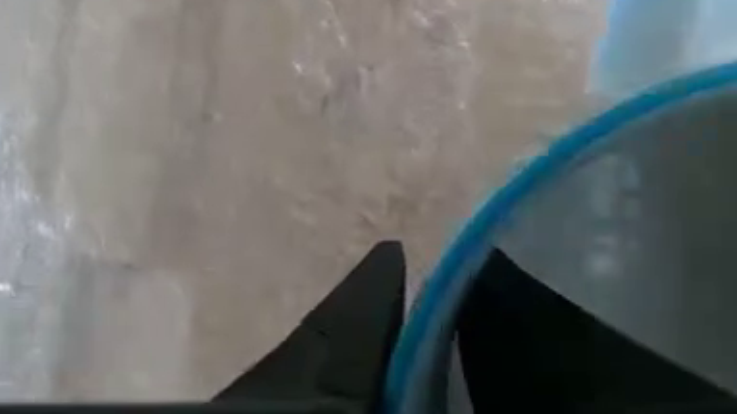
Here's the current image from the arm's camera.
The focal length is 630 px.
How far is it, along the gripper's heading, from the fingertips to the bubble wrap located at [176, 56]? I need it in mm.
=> 66mm.
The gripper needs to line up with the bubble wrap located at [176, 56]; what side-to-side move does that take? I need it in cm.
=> 6.3cm to the left.
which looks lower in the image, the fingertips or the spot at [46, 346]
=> The spot at [46, 346].
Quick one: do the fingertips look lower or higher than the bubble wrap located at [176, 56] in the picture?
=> Lower.
